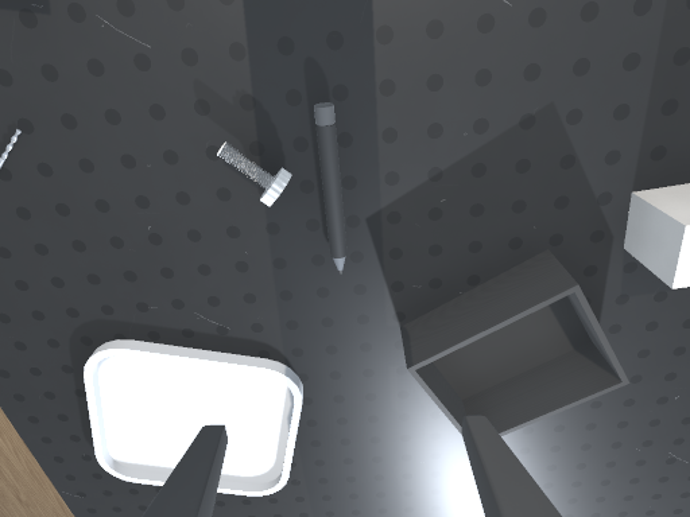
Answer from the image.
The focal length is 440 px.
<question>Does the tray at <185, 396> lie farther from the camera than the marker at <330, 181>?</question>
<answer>yes</answer>
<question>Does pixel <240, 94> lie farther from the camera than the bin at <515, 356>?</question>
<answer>no</answer>
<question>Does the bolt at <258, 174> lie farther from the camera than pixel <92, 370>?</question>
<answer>no</answer>
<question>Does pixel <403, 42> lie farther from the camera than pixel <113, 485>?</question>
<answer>no</answer>
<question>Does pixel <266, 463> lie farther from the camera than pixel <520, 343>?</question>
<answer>yes</answer>
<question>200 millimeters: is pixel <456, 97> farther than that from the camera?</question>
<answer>yes</answer>
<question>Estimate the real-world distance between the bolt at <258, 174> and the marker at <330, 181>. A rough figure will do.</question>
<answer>52 millimeters</answer>
